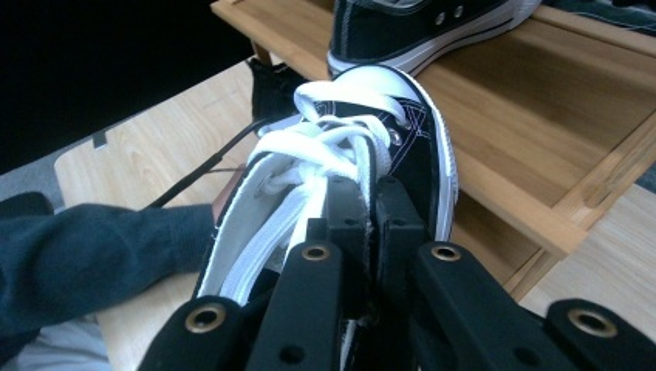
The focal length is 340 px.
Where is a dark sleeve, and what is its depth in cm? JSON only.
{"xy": [85, 255], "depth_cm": 33.1}
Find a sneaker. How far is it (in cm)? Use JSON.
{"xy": [390, 33], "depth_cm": 24.5}
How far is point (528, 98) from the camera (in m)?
0.26
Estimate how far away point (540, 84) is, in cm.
26.7
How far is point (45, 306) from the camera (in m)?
0.33
